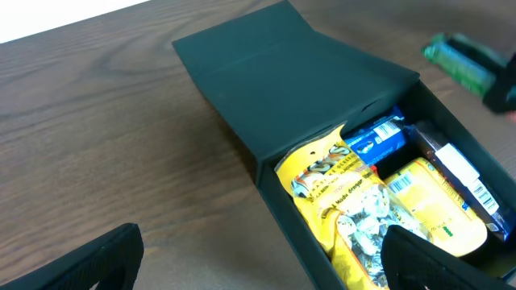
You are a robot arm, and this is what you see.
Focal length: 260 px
> If the packet seen at 429,197 were reflected across the gripper in the camera view, which side of the gripper would it end up on, left or right?
A: left B: right
A: left
> If the hand sits mid-frame, which side of it, left or right, has more room to spare because of the packet seen at 429,197?
A: left B: right
A: left
